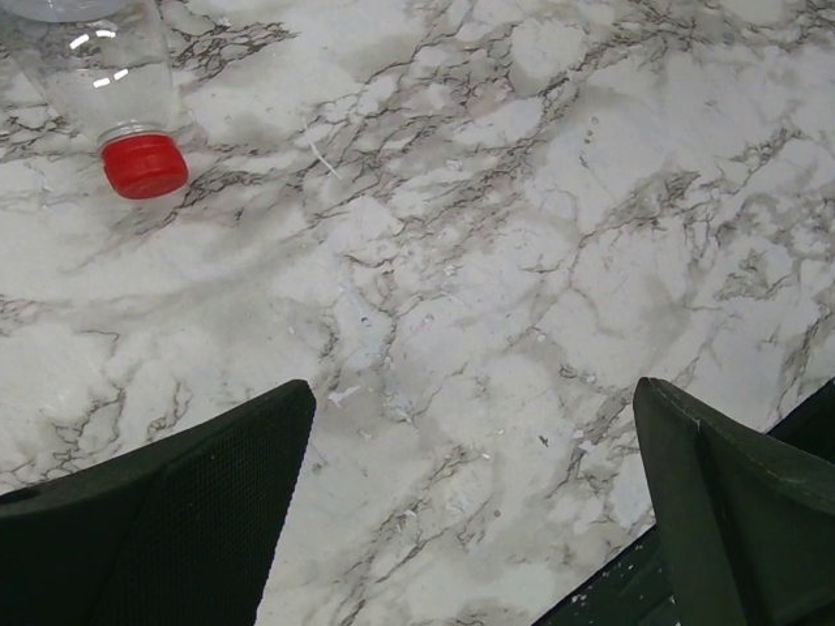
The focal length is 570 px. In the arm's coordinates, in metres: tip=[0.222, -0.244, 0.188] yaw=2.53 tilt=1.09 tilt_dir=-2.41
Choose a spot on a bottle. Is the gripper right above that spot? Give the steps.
Bottle: pixel (85, 44)
Going straight down, the gripper lands at: (352, 402)
Gap right in the picture ~ -0.140 m
Gap up in the picture ~ 0.175 m
Picture right, in the arm's axes = (cos(yaw), sin(yaw)) = (cos(2.53), sin(2.53)) = (-0.819, 0.574)
Picture up, in the arm's axes = (-sin(yaw), cos(yaw)) = (-0.574, -0.819)
Move = gap right * picture right + gap up * picture up = -0.140 * (-0.819, 0.574) + 0.175 * (-0.574, -0.819) = (0.014, -0.224) m
Goal = tip + move = (0.222, -0.244) + (0.014, -0.224) = (0.236, -0.468) m
Distance to move = sqrt(0.014**2 + (-0.224)**2) = 0.224 m
Lined up (within 0.02 m)? 0.224 >= 0.02, so no
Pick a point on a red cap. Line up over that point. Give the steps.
Red cap: pixel (142, 159)
Going straight down, the gripper lands at: (352, 402)
Gap right in the picture ~ -0.103 m
Gap up in the picture ~ 0.103 m
Picture right, in the arm's axes = (cos(yaw), sin(yaw)) = (cos(2.53), sin(2.53)) = (-0.819, 0.574)
Picture up, in the arm's axes = (-sin(yaw), cos(yaw)) = (-0.574, -0.819)
Move = gap right * picture right + gap up * picture up = -0.103 * (-0.819, 0.574) + 0.103 * (-0.574, -0.819) = (0.025, -0.143) m
Goal = tip + move = (0.222, -0.244) + (0.025, -0.143) = (0.247, -0.387) m
Distance to move = sqrt(0.025**2 + (-0.143)**2) = 0.145 m
Lined up before the move (within 0.02 m)? 0.145 >= 0.02, so no
